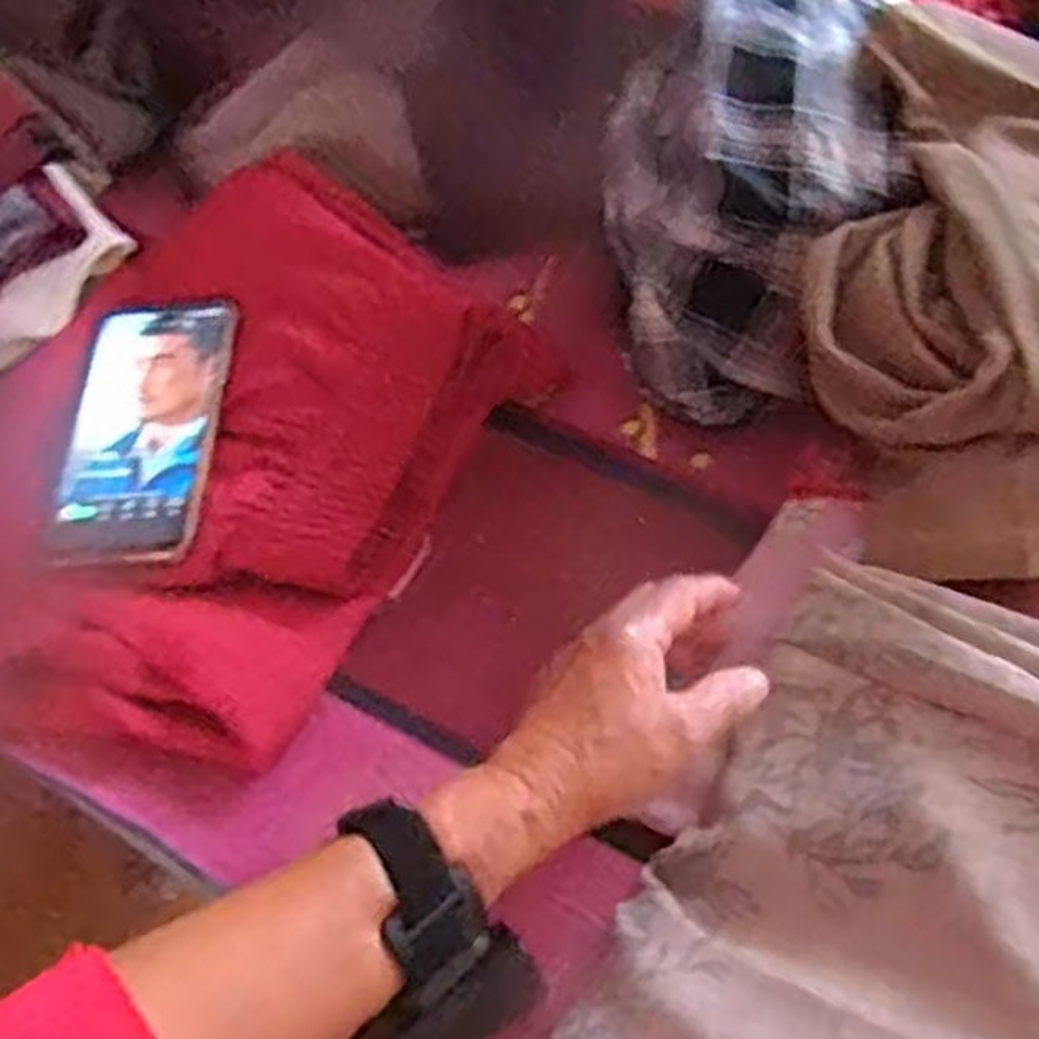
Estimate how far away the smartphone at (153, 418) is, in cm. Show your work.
Edge pixels: (167, 304), (113, 565)
Real span across the line of sight ≈ 13.9 cm
Span in pixels = √((167 - 113)² + (565 - 304)²) = 267 px
Focal length ≈ 1140 px
Distance = focal length · real span / span in pixels = 1140 · 13.9 / 267 = 59.3 cm
